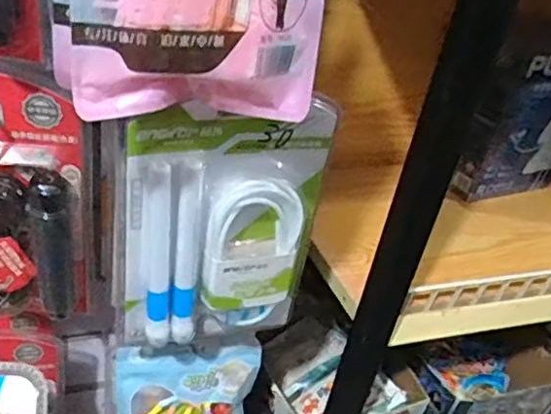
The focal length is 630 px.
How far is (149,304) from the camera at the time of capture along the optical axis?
1.731ft

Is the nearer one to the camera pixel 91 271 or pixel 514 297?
pixel 91 271

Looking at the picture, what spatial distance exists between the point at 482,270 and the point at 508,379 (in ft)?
1.021

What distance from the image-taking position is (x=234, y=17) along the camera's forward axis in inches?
14.04

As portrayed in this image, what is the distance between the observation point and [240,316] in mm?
559

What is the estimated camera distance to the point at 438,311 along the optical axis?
691 mm

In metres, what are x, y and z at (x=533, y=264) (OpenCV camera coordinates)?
(0.314, 0.074, 0.820)

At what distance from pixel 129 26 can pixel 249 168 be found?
0.178 m

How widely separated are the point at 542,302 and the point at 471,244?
10.5cm

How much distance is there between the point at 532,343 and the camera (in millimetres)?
997

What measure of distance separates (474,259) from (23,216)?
21.14 inches

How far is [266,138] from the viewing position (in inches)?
19.19

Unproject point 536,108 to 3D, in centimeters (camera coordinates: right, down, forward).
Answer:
(31.4, -11.7, 83.4)

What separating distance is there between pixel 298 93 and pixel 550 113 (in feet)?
1.834

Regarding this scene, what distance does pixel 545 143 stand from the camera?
2.879 ft

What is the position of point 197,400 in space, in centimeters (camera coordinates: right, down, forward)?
(-8.4, 21.0, 65.8)

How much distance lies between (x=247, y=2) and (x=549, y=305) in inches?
21.81

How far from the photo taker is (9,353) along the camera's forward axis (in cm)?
57.8

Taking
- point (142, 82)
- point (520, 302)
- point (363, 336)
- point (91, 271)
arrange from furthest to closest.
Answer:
point (363, 336)
point (520, 302)
point (91, 271)
point (142, 82)

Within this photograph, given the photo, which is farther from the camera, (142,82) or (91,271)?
(91,271)

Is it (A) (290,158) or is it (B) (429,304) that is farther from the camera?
(B) (429,304)

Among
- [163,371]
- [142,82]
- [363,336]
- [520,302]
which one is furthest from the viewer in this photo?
[363,336]

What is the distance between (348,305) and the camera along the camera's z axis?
69.3 centimetres
